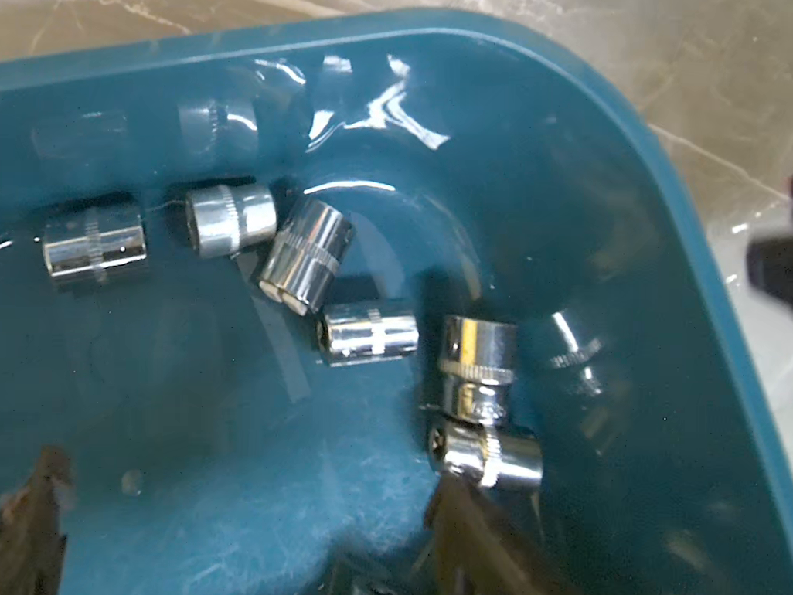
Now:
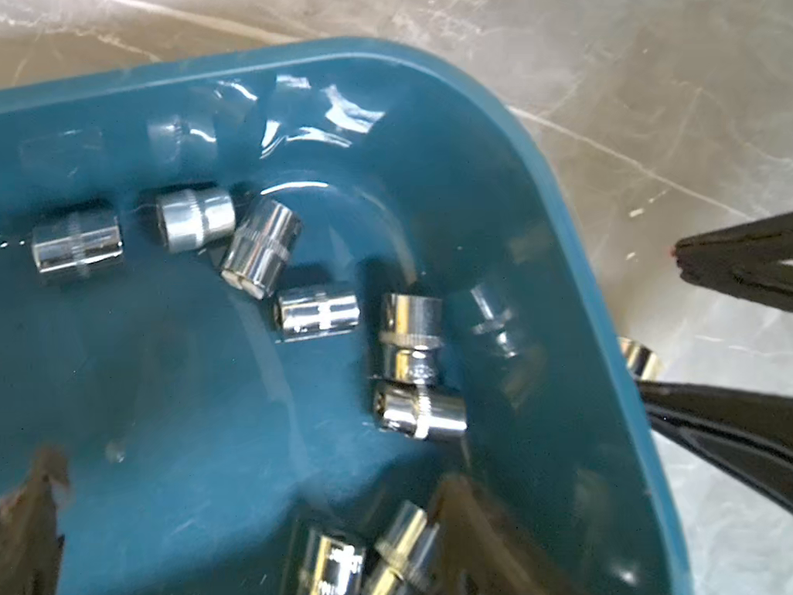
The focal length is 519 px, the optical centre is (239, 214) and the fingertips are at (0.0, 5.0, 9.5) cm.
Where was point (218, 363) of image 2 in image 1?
[252, 387]
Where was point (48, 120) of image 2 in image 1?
[65, 100]
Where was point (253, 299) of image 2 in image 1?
[295, 315]
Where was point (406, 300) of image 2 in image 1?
[474, 326]
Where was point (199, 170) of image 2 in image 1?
[236, 163]
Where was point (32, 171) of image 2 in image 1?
[45, 157]
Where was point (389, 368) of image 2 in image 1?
[450, 403]
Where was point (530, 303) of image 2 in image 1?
[627, 331]
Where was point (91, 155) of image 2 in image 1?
[113, 142]
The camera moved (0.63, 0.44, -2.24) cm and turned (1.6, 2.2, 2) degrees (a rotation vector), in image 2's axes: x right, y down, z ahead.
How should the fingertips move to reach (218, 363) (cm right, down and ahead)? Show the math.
In image 1: (252, 387)
Lens distortion: small
Corrected for the turn = (252, 387) rotated by (-1.6, -2.2, -2) degrees = (238, 403)
Parallax in y = 403 - 363 = 40 px
Pixels from centre = 403 - 214 = 189 px
Depth = (focal length * move down - pixels from centre * move ahead) / parallax = (519 * 0.44 - 189 * (-2.24)) / 40 = (228.36 - (-423.36)) / 40 = 651.72 / 40 = 16.3 cm
Right of the camera ≈ -0.7 cm
Down from the camera ≈ 4.4 cm
Offset = (right, down, depth) - fingertips = (-0.7, 4.4, 16.3) - (0.0, 5.0, 9.5) = (-0.7, -0.6, 6.8) cm
Between the fingers? no
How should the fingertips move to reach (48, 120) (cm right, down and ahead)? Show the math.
In image 1: (65, 100)
Lens distortion: small
Corrected for the turn = (65, 100) rotated by (-1.6, -2.2, -2) degrees = (40, 120)
Parallax in x = 40 - 48 = -8 px, too small to triangulate
Depth by eye ≈ 12.0 cm
Right of the camera ≈ -4.4 cm
Down from the camera ≈ -2.0 cm
Offset = (right, down, depth) - fingertips = (-4.4, -2.0, 12.0) - (0.0, 5.0, 9.5) = (-4.4, -7.0, 2.5) cm
Between the fingers? no
